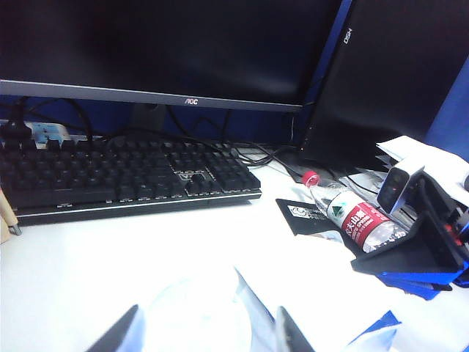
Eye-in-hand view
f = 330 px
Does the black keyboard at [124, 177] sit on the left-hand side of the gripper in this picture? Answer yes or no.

yes

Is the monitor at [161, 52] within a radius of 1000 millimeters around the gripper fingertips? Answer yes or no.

yes

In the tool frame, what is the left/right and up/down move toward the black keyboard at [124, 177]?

The gripper should go 151 millimeters to the left and 140 millimeters down.

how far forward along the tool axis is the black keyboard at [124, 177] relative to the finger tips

It's 330 millimeters.

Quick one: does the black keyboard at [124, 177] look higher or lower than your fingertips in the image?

In the image, the black keyboard at [124, 177] appears higher than the fingertips.

